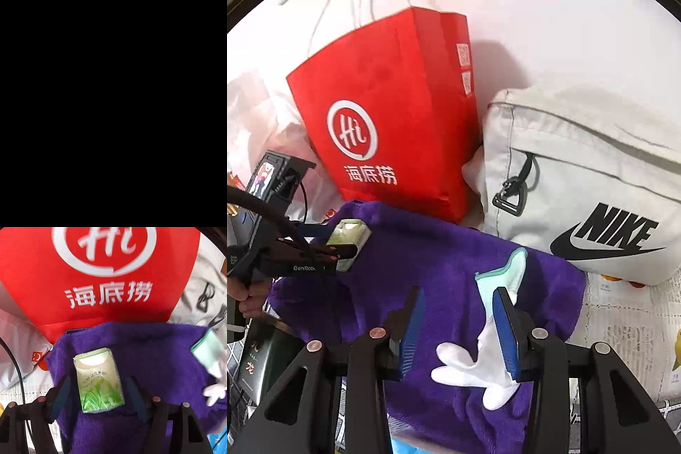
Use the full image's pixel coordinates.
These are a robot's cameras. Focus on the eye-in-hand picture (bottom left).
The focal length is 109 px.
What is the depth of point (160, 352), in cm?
16.4
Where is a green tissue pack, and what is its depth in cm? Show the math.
Position in the image: (99, 380)
Edge pixels: (77, 384), (119, 376)
Apparent span = sqrt((119 - 77)**2 + (384 - 376)**2) = 43 px
True span ~ 5.2 cm
Depth = focal length * true span / apparent span = 109 * 5.2 / 43 = 13.2 cm
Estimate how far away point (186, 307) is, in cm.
14.8
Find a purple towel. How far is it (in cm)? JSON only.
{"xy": [154, 361], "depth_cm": 15.9}
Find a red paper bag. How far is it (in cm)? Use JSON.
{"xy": [93, 276], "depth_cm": 8.5}
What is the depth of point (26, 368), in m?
0.151
